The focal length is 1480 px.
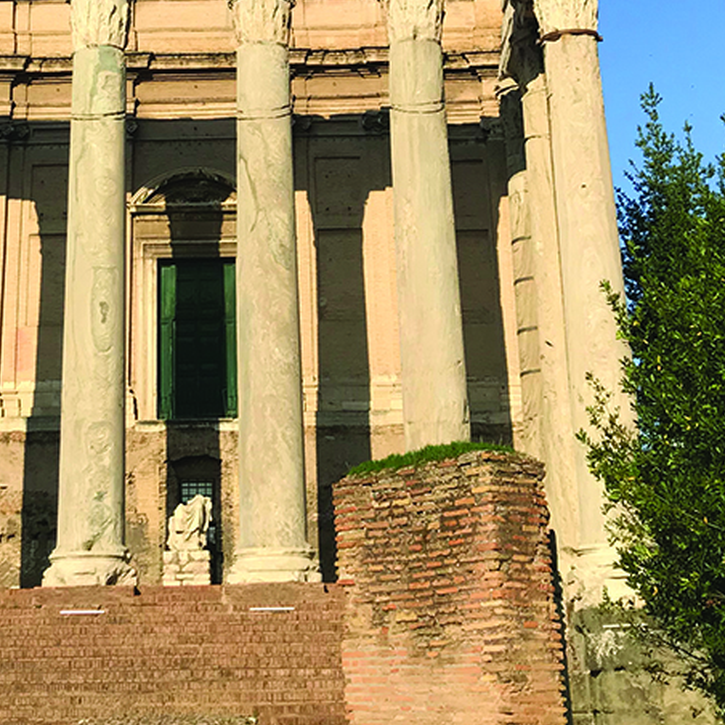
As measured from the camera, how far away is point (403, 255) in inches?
936

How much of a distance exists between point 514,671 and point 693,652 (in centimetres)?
896

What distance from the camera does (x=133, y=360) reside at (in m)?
28.6

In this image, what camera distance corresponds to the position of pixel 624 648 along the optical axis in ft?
68.1

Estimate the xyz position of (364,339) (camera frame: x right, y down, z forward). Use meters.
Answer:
(0.04, -0.46, 28.77)

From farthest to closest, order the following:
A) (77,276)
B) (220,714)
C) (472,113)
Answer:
(472,113) → (77,276) → (220,714)

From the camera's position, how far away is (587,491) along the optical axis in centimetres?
2267

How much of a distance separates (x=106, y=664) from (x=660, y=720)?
24.0 ft

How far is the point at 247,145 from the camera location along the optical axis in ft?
78.7

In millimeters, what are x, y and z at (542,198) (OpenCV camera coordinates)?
(3180, -2918, 26359)

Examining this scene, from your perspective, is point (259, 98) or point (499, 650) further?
point (259, 98)

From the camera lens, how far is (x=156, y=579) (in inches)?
1053

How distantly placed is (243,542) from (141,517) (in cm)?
545

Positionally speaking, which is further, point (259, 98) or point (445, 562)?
point (259, 98)

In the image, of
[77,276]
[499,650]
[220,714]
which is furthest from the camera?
[77,276]

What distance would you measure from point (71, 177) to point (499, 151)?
973cm

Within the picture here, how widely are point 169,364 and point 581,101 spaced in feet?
32.0

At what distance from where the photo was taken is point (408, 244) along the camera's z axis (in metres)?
23.7

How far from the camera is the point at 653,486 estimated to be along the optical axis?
20.2 m

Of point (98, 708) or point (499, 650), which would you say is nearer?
point (499, 650)

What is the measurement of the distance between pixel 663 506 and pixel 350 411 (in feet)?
31.6

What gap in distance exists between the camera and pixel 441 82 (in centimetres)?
2437

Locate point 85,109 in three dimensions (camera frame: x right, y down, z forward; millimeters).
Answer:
(-4534, -4139, 23757)
